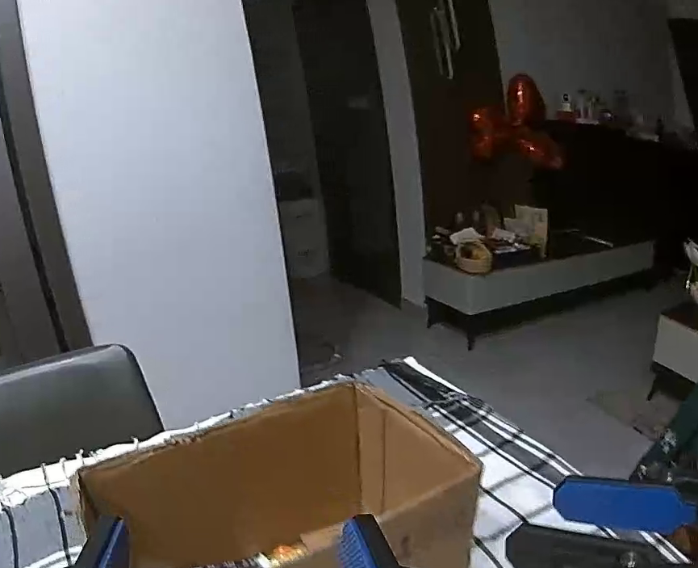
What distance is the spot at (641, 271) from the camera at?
3.2 meters

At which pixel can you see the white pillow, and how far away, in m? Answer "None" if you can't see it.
None

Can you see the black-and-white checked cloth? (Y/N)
Y

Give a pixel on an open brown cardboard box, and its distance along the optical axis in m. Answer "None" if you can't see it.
(282, 536), 0.4 meters

